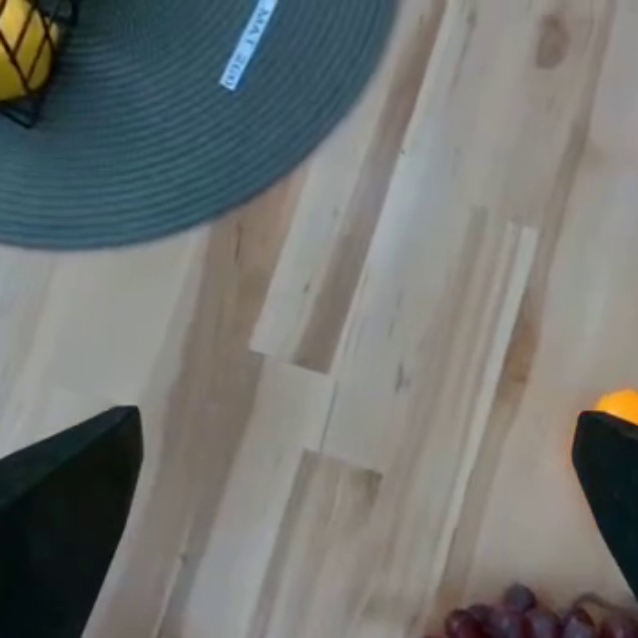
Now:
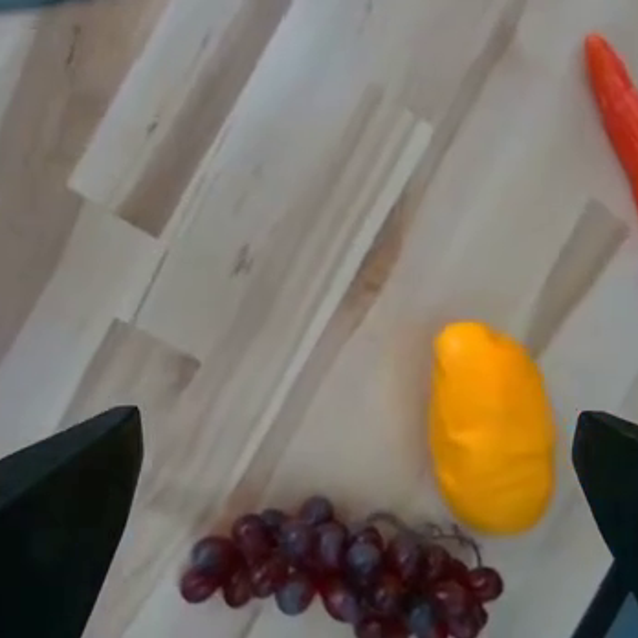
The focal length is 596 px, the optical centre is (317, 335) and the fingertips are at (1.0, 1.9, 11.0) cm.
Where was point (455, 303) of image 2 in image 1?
[602, 376]
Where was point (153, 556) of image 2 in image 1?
out of view
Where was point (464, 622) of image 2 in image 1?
out of view
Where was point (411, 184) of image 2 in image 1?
[532, 280]
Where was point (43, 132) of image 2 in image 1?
[225, 311]
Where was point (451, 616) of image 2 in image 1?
out of view
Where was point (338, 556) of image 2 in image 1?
out of view
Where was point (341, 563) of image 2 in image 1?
out of view
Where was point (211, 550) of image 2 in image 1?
out of view
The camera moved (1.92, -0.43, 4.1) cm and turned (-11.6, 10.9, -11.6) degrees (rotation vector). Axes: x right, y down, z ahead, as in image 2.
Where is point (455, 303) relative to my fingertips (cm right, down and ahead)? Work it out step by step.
Same point in image 1: (602, 376)
Lens distortion: small
Without the rotation = (602, 376) rotated by (11.6, -10.9, 11.6) degrees = (472, 298)
Shift in x = 472 − 455 = 17 px
Pixels from centre = 472 − 317 = 155 px
Depth = (focal length × move right − pixels from centre × move ahead) / shift = (596 × 1.92 − 155 × 4.1) / 17 = (1144.32 − 635.5) / 17 = 508.82 / 17 = 29.9 cm
Right of the camera = (x − centre x) × depth / focal length = (455 − 317) × 29.9 / 596 = 6.9 cm
Down from the camera = (y − centre y) × depth / focal length = (303 − 335) × 29.9 / 596 = -1.6 cm
From the fingertips = (right, down, depth) − fingertips = (6.9, -1.6, 29.9) − (1.0, 1.9, 11.0) = (5.9, -3.5, 18.9) cm
Would closing now pinch that exact spot? no
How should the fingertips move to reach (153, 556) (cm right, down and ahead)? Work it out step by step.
Same point in image 1: out of view, so can't triangulate
Depth by eye ≈ 27.9 cm
Right of the camera = (x − centre x) × depth / focal length = (153 − 317) × 27.9 / 596 = -7.7 cm
Down from the camera = (y − centre y) × depth / focal length = (556 − 335) × 27.9 / 596 = 10.3 cm
From the fingertips = (right, down, depth) − fingertips = (-7.7, 10.3, 27.9) − (1.0, 1.9, 11.0) = (-8.7, 8.4, 16.9) cm
Would closing now pinch that exact spot? no
